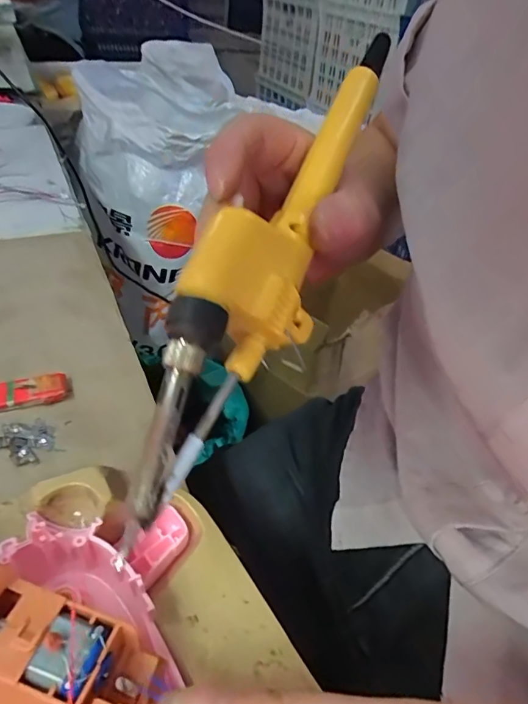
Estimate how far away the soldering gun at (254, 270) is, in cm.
16.8
